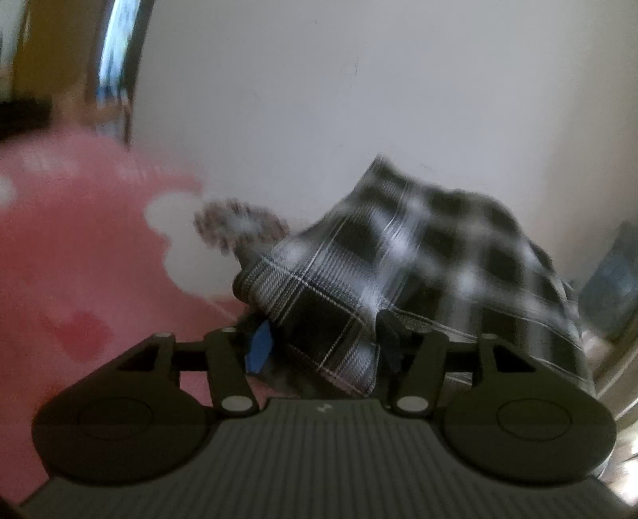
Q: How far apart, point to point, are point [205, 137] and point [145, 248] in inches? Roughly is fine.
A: Estimated: 47 inches.
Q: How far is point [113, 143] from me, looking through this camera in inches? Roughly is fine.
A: Roughly 19 inches from the viewpoint.
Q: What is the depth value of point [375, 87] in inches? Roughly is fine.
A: Roughly 37 inches.
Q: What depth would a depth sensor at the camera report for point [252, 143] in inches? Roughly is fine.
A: I'd estimate 47 inches.
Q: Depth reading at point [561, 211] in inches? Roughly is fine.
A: I'd estimate 32 inches.
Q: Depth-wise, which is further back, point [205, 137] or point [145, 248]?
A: Farther: point [205, 137]
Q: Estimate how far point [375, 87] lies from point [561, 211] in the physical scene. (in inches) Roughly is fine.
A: Around 33 inches, point to point.
